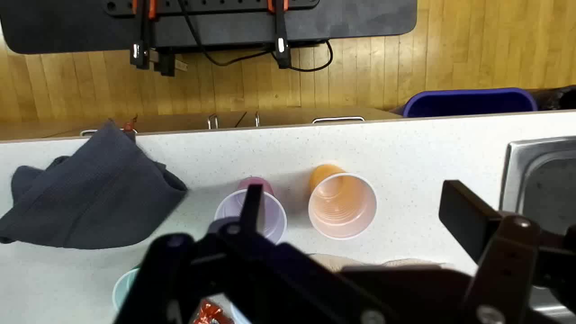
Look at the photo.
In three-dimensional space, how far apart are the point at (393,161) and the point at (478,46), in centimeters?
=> 119.7
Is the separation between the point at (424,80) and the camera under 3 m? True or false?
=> true
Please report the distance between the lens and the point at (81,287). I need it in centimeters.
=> 55.2
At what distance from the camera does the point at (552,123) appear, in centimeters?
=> 53.8
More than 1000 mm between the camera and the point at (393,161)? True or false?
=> false
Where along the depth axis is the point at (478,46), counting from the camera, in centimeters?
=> 141.8
